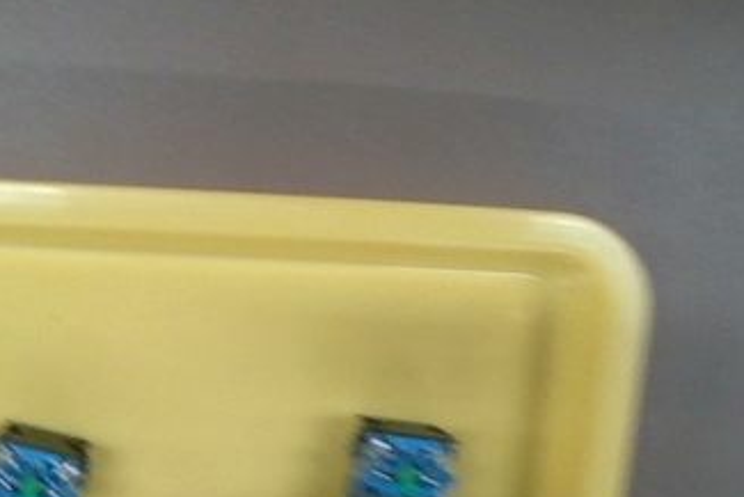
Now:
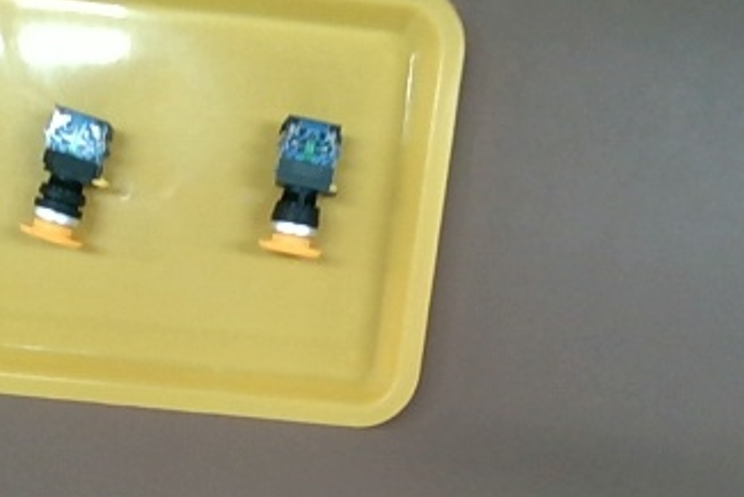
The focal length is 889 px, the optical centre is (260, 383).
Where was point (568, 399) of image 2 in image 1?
out of view
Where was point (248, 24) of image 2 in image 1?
[297, 273]
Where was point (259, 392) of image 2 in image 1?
out of view
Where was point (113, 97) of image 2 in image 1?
[87, 396]
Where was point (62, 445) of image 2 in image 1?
out of view
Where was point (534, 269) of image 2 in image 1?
out of view
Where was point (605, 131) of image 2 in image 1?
out of view
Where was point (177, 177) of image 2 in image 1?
out of view
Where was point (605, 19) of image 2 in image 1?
out of view
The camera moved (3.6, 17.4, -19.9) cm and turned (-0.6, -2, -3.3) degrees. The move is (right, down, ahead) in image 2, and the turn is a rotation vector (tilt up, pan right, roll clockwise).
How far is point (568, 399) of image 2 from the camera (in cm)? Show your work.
Match in image 1: out of view, so can't triangulate
Depth by eye ≈ 58.4 cm
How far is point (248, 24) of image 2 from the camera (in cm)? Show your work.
Match in image 1: (297, 273)
Lens distortion: small
Without the rotation = (297, 273) rotated by (0.6, 2, 3.3) degrees = (335, 267)
Parallax in y = 267 - 24 = 243 px
Pixels from centre = 267 - 383 = -116 px
Depth = (focal length * move down - pixels from centre * move ahead) / parallax = (889 * 17.4 - (-116) * (-19.9)) / 243 = (15468.6 - 2308.4) / 243 = 13160.2 / 243 = 54.2 cm
